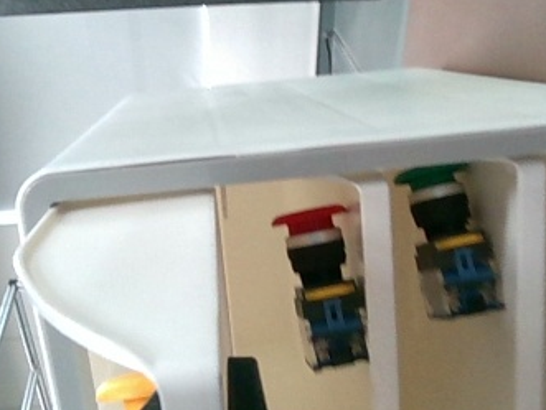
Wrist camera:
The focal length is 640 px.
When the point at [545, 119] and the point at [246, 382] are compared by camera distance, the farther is the point at [545, 119].
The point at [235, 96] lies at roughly 0.427 m from the camera.
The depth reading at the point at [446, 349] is 0.357 m.
